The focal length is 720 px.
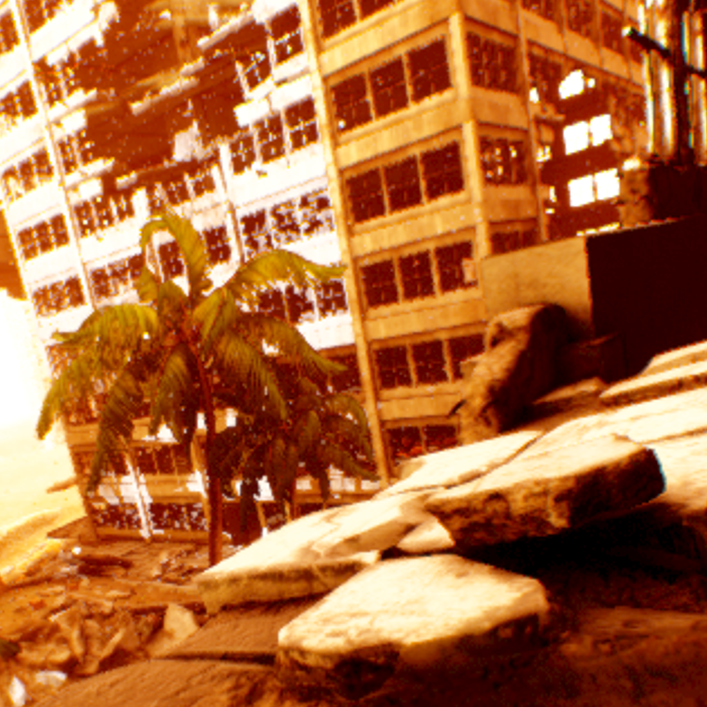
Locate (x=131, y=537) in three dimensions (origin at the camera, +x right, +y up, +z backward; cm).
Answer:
(-1234, -1018, -3736)

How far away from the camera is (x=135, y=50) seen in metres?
37.4

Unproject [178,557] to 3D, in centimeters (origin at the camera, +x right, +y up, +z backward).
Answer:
(-792, -923, -3059)

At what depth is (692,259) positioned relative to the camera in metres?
5.37

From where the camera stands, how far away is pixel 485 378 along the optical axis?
9.34 ft

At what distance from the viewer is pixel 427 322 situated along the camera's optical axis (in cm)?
2637

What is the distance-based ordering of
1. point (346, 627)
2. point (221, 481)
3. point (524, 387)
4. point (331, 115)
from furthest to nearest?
1. point (331, 115)
2. point (221, 481)
3. point (524, 387)
4. point (346, 627)

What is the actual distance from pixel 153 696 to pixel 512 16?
99.3 ft

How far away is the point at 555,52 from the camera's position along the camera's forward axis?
32201 mm

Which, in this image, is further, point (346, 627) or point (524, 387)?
point (524, 387)

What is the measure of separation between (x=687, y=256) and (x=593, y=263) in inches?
81.7

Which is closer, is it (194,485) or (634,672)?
(634,672)

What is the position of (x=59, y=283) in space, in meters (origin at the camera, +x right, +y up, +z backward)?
(-16.57, 3.77, -39.69)

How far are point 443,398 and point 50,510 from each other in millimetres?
35703

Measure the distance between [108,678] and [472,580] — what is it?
2.34 feet

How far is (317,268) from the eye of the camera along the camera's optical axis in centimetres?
1851

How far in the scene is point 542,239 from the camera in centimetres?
2916

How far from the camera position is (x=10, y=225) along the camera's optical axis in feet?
124

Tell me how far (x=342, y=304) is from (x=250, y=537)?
1206 cm

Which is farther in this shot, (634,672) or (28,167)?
(28,167)

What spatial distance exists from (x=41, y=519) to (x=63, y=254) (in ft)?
72.2

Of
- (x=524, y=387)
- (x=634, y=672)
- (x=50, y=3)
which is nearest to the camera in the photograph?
(x=634, y=672)

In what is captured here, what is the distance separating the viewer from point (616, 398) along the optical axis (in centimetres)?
249
